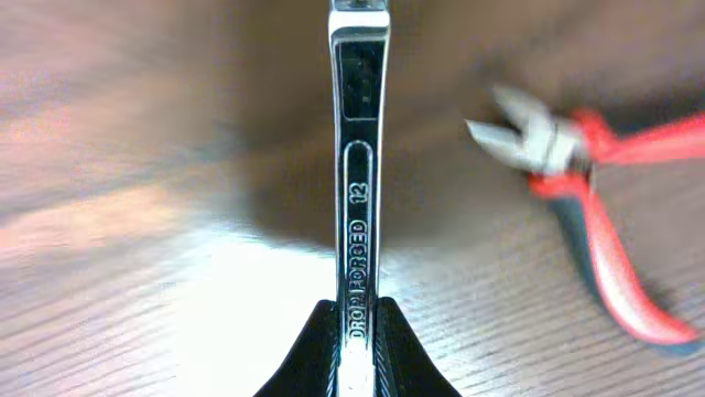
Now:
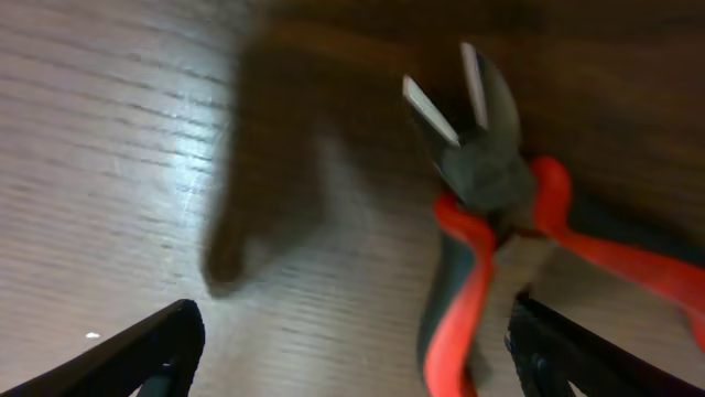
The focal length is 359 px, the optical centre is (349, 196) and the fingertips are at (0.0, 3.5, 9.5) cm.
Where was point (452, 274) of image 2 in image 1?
[572, 223]
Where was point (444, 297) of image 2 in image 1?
[579, 243]
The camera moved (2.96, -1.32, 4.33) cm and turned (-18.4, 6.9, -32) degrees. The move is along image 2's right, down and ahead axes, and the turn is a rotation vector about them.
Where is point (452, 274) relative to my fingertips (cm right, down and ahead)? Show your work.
In image 1: (572, 223)
Lens distortion: small
Without the rotation = (572, 223) rotated by (18.4, -6.9, 32) degrees = (500, 209)
Shift in y = 209 - 274 = -65 px
Pixels from centre = 209 - 196 = 13 px
Depth = (focal length · move down - pixels from centre · move ahead) / shift = (359 · (-1.32) - 13 · 4.33) / (-65) = (-473.88 - 56.29) / (-65) = -530.17 / (-65) = 8.2 cm
Right of the camera = (x - centre x) · depth / focal length = (452 - 349) · 8.2 / 359 = 2.4 cm
Down from the camera = (y - centre y) · depth / focal length = (274 - 196) · 8.2 / 359 = 1.8 cm
Offset = (right, down, depth) - fingertips = (2.4, 1.8, 8.2) - (0.0, 3.5, 9.5) = (2.4, -1.7, -1.3) cm
Between the fingers? no
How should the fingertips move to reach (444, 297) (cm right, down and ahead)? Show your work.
In image 1: (579, 243)
Lens distortion: small
Without the rotation = (579, 243) rotated by (18.4, -6.9, 32) degrees = (493, 227)
Shift in y = 227 - 297 = -70 px
Pixels from centre = 227 - 196 = 31 px
Depth = (focal length · move down - pixels from centre · move ahead) / shift = (359 · (-1.32) - 31 · 4.33) / (-70) = (-473.88 - 134.23) / (-70) = -608.11 / (-70) = 8.7 cm
Right of the camera = (x - centre x) · depth / focal length = (444 - 349) · 8.7 / 359 = 2.3 cm
Down from the camera = (y - centre y) · depth / focal length = (297 - 196) · 8.7 / 359 = 2.4 cm
Offset = (right, down, depth) - fingertips = (2.3, 2.4, 8.7) - (0.0, 3.5, 9.5) = (2.3, -1.1, -0.8) cm
Between the fingers? maybe
